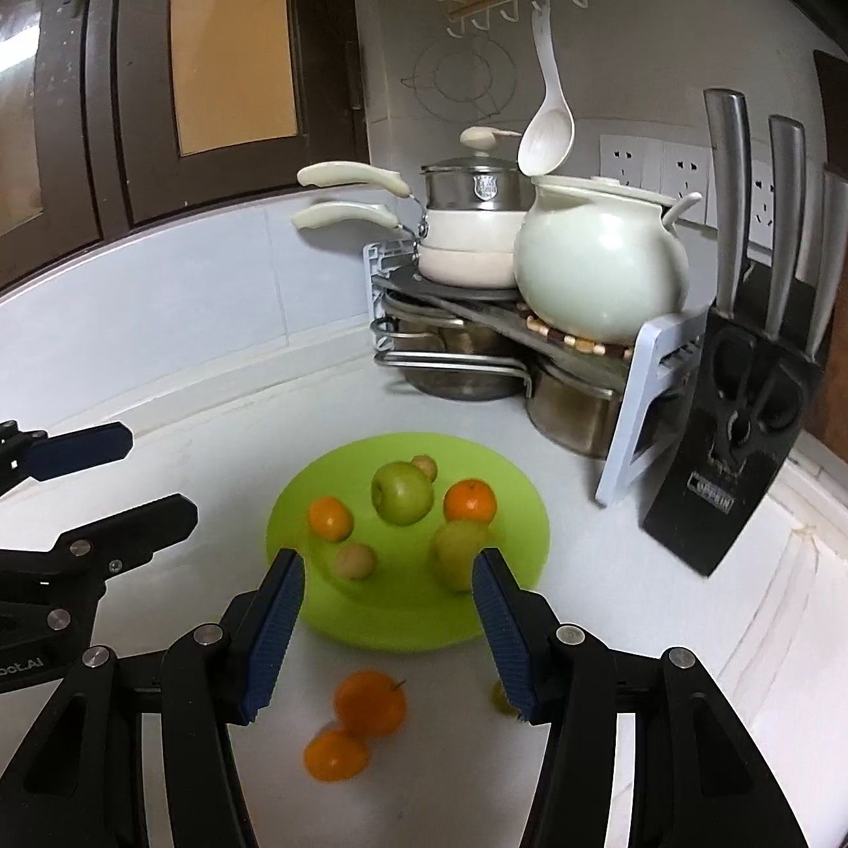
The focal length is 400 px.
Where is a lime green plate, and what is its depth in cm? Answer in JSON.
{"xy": [391, 610], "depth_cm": 25.5}
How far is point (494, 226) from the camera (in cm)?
35.7
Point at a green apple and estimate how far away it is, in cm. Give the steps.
Location: (402, 493)
Edge pixels: (383, 465), (419, 520)
Apparent size = sqrt((419 - 383)^2 + (520 - 465)^2) = 66 px
Physical size ≈ 5.0 cm
Distance from the camera = focal length * physical size / apparent size = 400 * 5.0 / 66 = 30.3 cm
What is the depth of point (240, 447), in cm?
43.4
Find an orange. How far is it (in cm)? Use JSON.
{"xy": [369, 699], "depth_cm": 18.5}
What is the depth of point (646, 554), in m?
0.275
